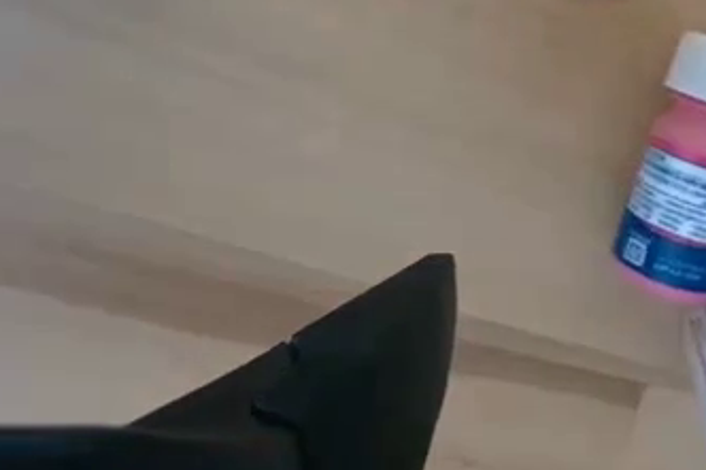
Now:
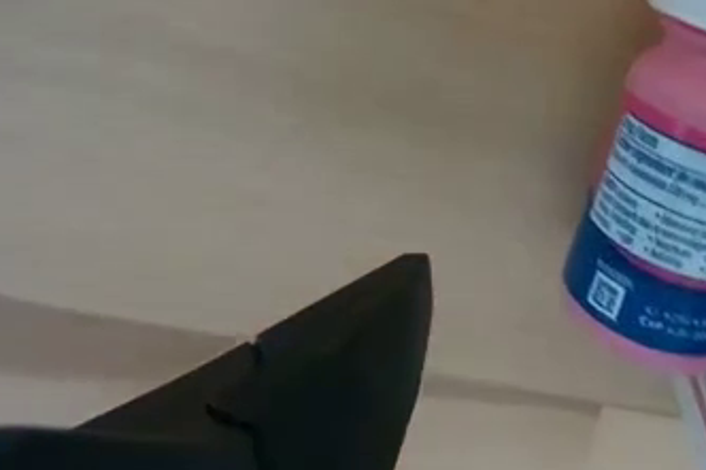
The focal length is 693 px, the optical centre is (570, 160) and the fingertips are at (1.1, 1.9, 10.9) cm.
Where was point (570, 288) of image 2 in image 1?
[613, 250]
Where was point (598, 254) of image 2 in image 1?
[631, 226]
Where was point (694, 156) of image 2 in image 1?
[686, 165]
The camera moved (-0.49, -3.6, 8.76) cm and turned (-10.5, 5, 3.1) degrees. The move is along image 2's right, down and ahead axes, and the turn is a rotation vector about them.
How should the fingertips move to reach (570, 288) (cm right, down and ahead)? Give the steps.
Same point in image 1: (613, 250)
Lens distortion: small
Corrected for the turn = (613, 250) rotated by (10.5, -5, -3.1) degrees = (554, 122)
Shift in y = 122 - 288 = -166 px
Pixels from centre = 122 - 160 = -38 px
Depth = (focal length * move down - pixels from centre * move ahead) / shift = (693 * (-3.6) - (-38) * 8.76) / (-166) = (-2494.8 - (-332.88)) / (-166) = -2161.92 / (-166) = 13.0 cm
Right of the camera = (x - centre x) * depth / focal length = (570 - 570) * 13.0 / 693 = 0.0 cm
Down from the camera = (y - centre y) * depth / focal length = (288 - 160) * 13.0 / 693 = 2.4 cm
Offset = (right, down, depth) - fingertips = (0.0, 2.4, 13.0) - (1.1, 1.9, 10.9) = (-1.1, 0.5, 2.1) cm
Between the fingers? no
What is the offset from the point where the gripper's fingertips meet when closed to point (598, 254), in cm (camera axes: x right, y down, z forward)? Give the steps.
Same point in image 1: (631, 226)
Lens distortion: small
Corrected for the turn = (631, 226) rotated by (10.5, -5, -3.1) degrees = (570, 97)
Shift in y = 97 - 254 = -157 px
Pixels from centre = 97 - 160 = -63 px
Depth = (focal length * move down - pixels from centre * move ahead) / shift = (693 * (-3.6) - (-63) * 8.76) / (-157) = (-2494.8 - (-551.88)) / (-157) = -1942.92 / (-157) = 12.4 cm
Right of the camera = (x - centre x) * depth / focal length = (598 - 570) * 12.4 / 693 = 0.5 cm
Down from the camera = (y - centre y) * depth / focal length = (254 - 160) * 12.4 / 693 = 1.7 cm
Offset = (right, down, depth) - fingertips = (0.5, 1.7, 12.4) - (1.1, 1.9, 10.9) = (-0.6, -0.2, 1.5) cm
Between the fingers? maybe
